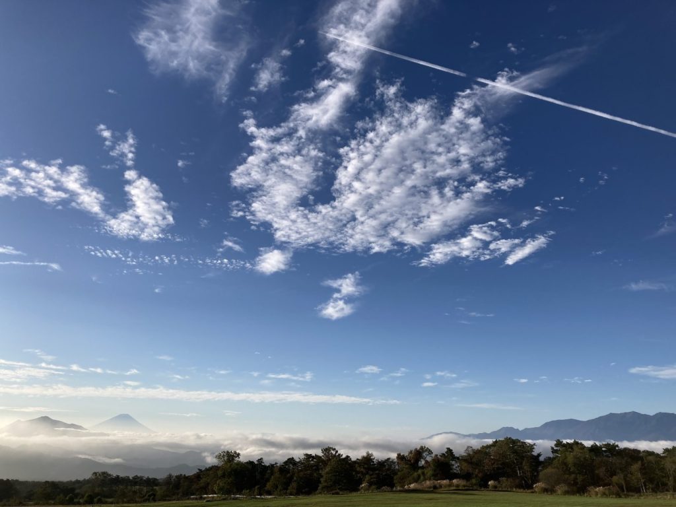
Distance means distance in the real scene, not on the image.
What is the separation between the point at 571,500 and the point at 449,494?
561 inches

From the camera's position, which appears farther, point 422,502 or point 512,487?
point 512,487

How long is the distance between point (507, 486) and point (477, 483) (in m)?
5.15

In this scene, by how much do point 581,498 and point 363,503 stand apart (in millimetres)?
28826

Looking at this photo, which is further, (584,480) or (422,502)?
(584,480)

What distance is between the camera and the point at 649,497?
51.7m

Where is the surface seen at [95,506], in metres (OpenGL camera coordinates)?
(-29.97, -31.19, -54.41)

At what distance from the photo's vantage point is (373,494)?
173 ft

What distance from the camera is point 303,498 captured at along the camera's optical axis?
48.0 meters

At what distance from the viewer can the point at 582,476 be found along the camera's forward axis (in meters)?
78.6

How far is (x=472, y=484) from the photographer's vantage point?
77875 mm

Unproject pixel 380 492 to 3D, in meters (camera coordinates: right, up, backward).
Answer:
(5.78, -32.39, -59.78)

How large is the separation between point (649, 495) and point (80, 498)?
286 feet

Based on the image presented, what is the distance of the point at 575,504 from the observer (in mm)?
37312

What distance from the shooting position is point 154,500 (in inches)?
3004

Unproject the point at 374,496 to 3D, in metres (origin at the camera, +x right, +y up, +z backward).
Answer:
(4.02, -26.67, -48.28)

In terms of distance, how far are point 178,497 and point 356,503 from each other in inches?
2017

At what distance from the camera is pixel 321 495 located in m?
58.8

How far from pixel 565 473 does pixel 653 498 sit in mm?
35595

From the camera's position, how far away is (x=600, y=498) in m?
51.7
